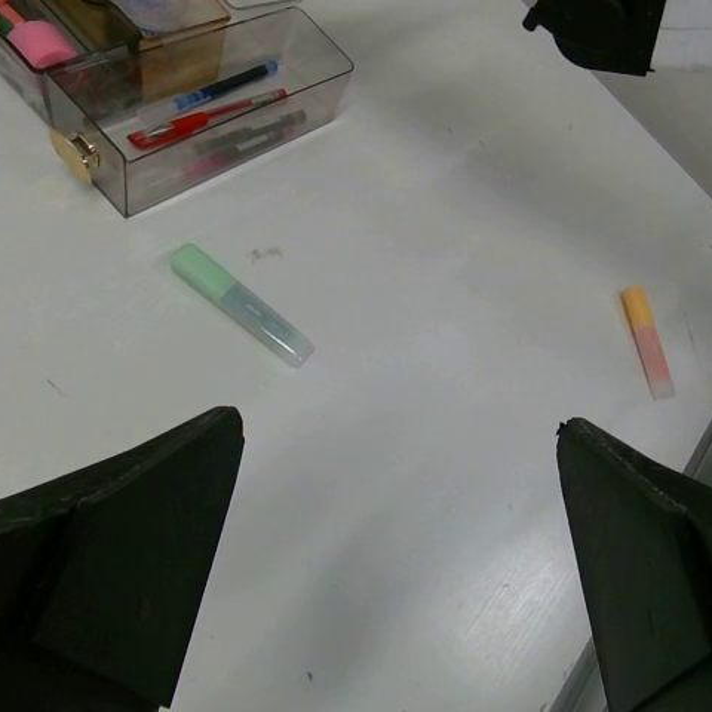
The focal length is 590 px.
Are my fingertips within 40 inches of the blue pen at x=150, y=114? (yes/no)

yes

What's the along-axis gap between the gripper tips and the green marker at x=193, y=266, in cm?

The green marker at x=193, y=266 lies ahead of the gripper tips, along the gripper axis, by 23.0 centimeters.

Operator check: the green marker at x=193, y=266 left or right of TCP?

With the gripper as reference, the green marker at x=193, y=266 sits to the left.

